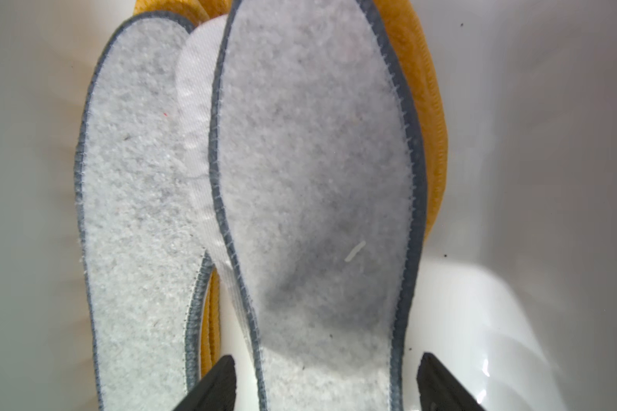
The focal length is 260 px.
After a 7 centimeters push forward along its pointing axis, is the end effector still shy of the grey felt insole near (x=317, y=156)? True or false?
false
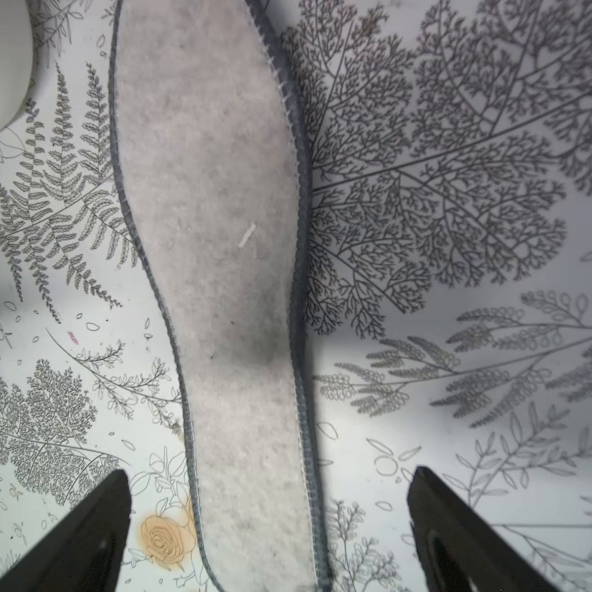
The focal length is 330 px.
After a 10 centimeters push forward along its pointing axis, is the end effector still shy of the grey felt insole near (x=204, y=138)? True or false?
false
